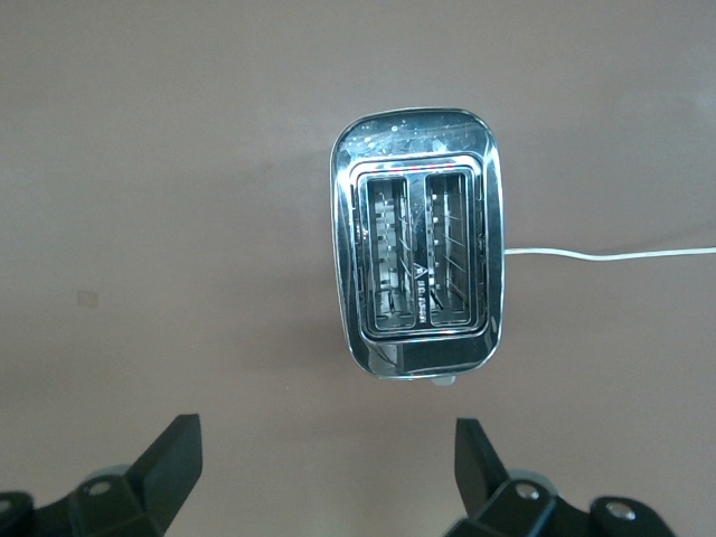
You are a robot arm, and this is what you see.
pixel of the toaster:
<417, 241>
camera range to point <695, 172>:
55 centimeters
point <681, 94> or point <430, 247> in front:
Point <430, 247>
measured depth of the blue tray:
Not found
